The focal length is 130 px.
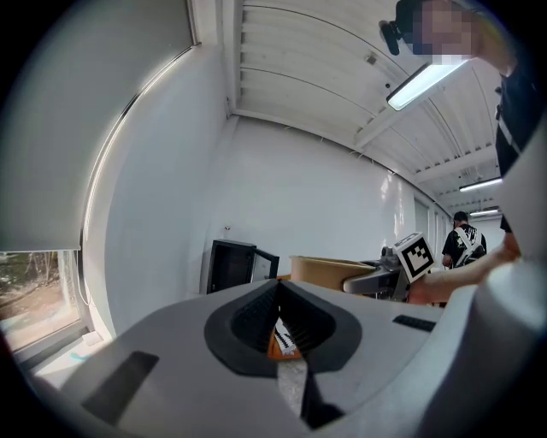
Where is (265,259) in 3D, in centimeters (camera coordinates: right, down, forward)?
(-7.5, 30.4, 89.6)

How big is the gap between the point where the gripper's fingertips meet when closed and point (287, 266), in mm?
1500

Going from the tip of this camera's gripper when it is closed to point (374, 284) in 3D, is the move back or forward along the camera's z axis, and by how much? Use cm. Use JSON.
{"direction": "forward", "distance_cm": 5.3}

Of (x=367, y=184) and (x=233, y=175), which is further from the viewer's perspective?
(x=367, y=184)

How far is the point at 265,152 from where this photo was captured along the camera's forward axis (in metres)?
1.609

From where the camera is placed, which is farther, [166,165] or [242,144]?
[242,144]

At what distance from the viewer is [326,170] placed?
69.62 inches

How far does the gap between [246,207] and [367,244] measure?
190.0 cm

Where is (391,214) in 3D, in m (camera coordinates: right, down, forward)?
(2.200, -0.059, 1.981)

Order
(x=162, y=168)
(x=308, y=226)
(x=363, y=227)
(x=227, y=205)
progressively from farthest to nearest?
(x=363, y=227), (x=308, y=226), (x=227, y=205), (x=162, y=168)

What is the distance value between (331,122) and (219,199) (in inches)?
76.75

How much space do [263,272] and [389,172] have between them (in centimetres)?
307.5

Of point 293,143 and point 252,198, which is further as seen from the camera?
point 293,143

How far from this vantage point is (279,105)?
4.828ft

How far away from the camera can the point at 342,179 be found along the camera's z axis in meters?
1.810

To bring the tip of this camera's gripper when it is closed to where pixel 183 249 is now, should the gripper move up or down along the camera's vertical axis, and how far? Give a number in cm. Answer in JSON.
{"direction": "down", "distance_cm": 26.3}

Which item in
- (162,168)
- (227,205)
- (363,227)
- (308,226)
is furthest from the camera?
(363,227)

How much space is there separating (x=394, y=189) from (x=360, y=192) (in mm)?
1135

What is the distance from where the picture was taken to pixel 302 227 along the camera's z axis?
1592mm

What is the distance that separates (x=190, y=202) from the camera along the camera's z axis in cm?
112.3

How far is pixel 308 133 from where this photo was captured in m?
1.786

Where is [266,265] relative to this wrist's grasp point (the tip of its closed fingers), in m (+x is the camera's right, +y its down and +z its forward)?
(-0.077, 0.295, 0.784)

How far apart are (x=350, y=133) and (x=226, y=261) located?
100.37 inches

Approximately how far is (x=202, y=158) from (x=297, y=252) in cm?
151.8

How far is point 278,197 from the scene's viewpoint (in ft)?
5.163

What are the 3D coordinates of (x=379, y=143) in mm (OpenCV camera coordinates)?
(1774, -1276, 1682)

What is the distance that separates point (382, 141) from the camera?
5.306 ft
